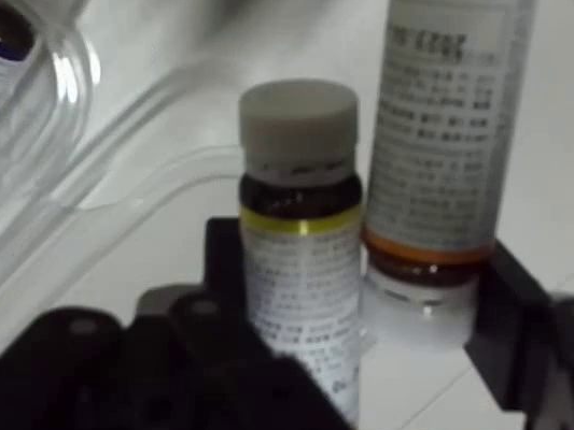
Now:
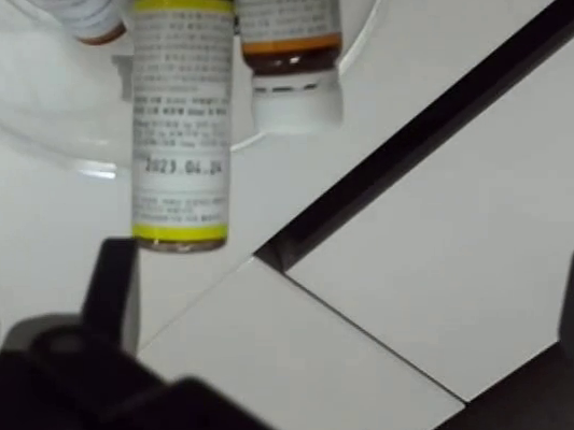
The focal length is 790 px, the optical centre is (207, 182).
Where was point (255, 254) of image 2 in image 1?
out of view
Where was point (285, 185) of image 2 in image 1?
out of view
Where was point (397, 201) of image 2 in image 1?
out of view
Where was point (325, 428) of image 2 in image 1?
out of view
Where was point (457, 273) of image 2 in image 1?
out of view
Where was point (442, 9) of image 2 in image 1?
out of view
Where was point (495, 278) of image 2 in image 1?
out of view
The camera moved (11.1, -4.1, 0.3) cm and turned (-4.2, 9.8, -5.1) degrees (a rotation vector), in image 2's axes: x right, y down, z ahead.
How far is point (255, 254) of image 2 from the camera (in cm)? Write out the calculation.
In image 1: out of view, so can't triangulate
Estimated depth ≈ 33.1 cm
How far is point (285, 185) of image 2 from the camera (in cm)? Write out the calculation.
In image 1: out of view, so can't triangulate
Estimated depth ≈ 31.1 cm
